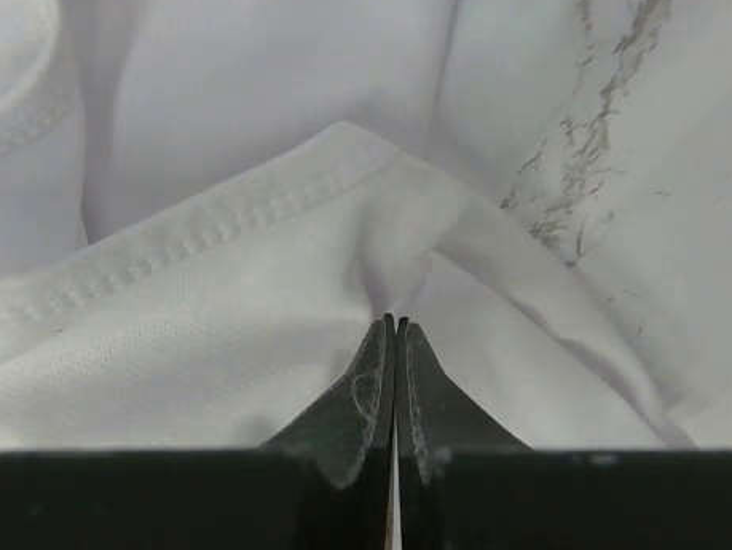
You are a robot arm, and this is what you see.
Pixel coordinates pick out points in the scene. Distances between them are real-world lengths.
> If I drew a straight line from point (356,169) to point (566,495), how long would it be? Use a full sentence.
The direct distance between point (356,169) and point (566,495) works out to 114 mm.
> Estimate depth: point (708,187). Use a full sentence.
Point (708,187) lies at roughly 162 mm from the camera.
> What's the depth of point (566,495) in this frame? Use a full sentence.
Along the camera's viewing axis, point (566,495) is 32 mm out.
